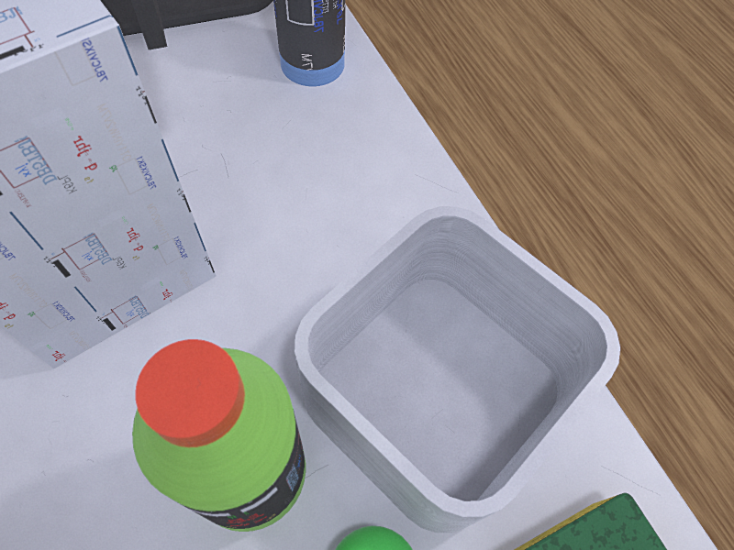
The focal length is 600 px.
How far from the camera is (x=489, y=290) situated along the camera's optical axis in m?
0.32

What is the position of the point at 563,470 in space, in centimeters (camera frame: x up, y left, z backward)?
(-9.9, -10.0, -30.5)

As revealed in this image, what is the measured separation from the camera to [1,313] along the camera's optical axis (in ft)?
0.86

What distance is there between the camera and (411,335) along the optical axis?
1.092 ft

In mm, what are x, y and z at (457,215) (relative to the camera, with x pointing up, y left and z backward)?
(29, -44, -290)

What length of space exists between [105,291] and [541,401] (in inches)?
9.05

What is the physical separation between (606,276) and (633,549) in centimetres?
94.0

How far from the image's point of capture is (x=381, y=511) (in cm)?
29.2

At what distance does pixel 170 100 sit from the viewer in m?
0.41

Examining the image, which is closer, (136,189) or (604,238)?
(136,189)

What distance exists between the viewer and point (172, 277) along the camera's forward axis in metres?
0.32

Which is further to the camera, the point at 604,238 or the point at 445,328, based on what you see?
the point at 604,238

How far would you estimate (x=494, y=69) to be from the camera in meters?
1.37

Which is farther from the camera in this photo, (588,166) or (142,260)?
(588,166)

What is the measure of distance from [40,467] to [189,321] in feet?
0.33

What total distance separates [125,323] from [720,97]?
4.760 feet

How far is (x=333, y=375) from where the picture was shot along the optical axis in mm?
320
